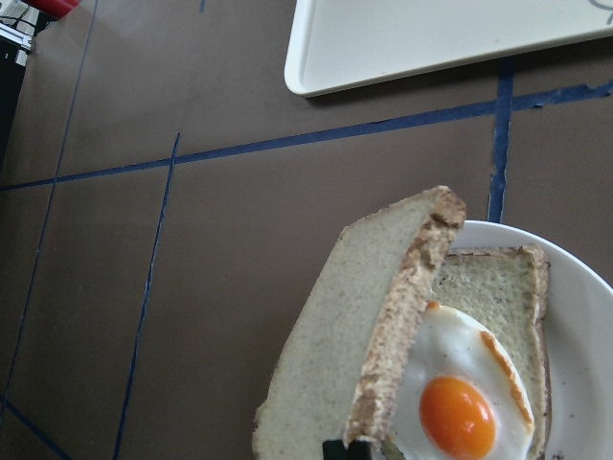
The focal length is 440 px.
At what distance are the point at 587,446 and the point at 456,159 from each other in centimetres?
18.4

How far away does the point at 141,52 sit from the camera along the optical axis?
2.274ft

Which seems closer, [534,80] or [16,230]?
[534,80]

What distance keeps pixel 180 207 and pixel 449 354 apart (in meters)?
0.379

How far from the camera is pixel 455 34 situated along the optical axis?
32.6cm

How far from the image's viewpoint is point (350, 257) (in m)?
0.180

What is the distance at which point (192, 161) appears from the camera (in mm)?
532

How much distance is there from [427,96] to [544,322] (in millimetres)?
183

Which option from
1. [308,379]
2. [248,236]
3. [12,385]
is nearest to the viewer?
[308,379]

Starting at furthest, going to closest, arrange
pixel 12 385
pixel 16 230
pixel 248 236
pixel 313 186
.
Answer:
pixel 16 230, pixel 12 385, pixel 248 236, pixel 313 186

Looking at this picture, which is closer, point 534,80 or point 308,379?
point 308,379

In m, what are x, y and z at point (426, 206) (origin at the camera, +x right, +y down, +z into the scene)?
(0.042, -0.008, 0.158)

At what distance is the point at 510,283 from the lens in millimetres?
227

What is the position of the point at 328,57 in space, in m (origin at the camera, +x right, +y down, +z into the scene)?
(0.019, -0.159, 0.409)

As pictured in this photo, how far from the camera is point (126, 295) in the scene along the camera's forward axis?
0.566 m

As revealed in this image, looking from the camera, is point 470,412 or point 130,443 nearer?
point 470,412

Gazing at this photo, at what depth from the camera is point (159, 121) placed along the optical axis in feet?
1.984

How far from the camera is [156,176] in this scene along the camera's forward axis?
0.579m

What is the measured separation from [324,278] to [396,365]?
0.056m

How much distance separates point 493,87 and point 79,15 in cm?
96.2

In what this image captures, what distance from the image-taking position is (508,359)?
22.4 centimetres

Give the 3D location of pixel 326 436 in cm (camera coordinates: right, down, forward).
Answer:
(0.6, 6.7, 14.4)

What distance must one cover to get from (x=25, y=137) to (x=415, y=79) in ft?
3.273
